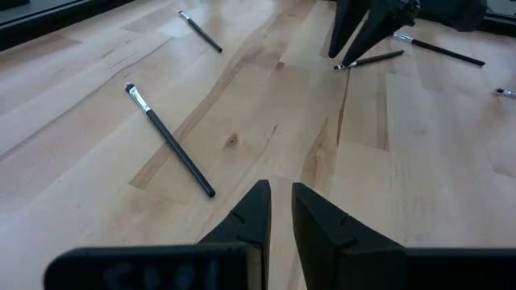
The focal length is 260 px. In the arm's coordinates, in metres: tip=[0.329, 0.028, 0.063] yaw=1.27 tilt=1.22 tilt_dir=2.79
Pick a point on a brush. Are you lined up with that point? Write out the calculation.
Brush: pixel (169, 141)
Spot straight below the gripper: (264, 260)
Gap right in the image ≈ -0.075 m
Gap up in the image ≈ 0.086 m
Image right, in the arm's axes = (cos(yaw), sin(yaw)) = (cos(1.27), sin(1.27)) = (0.296, 0.955)
Image up, in the arm's axes = (-sin(yaw), cos(yaw)) = (-0.955, 0.296)
Move = gap right × image right + gap up × image up = -0.075 × (0.296, 0.955) + 0.086 × (-0.955, 0.296) = (-0.104, -0.046) m
New position = tip + move = (0.329, 0.028) + (-0.104, -0.046) = (0.225, -0.018) m
Length of the move = √((-0.104)² + (-0.046)²) = 0.114 m
Lined up (within 0.02 m)? 0.114 ≥ 0.02, so no
